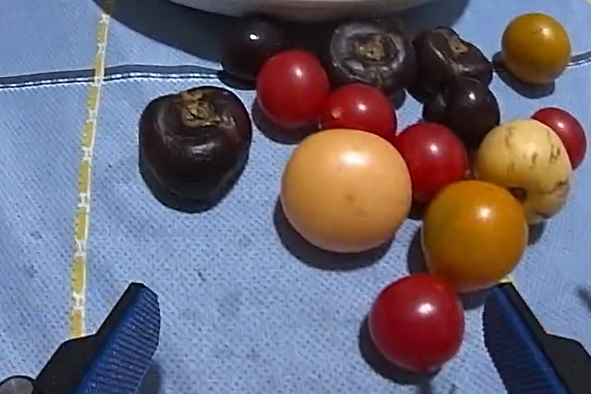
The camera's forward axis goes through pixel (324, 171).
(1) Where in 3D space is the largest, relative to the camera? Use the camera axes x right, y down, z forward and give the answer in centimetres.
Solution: -4.4, -0.8, 17.0
